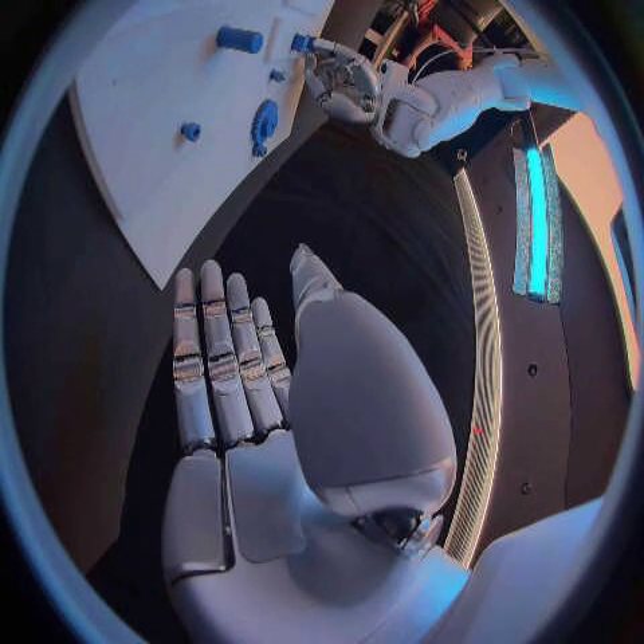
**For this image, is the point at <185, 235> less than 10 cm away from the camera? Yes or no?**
No.

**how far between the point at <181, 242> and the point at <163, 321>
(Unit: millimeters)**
About 109 mm, straight-line.

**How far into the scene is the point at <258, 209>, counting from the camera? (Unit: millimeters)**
Its depth is about 379 mm.

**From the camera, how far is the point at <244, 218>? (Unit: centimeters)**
The camera is 36.0 cm from the point at <244, 218>.

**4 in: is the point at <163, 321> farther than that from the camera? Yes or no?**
Yes.

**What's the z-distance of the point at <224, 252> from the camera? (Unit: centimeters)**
Roughly 32.8 cm.

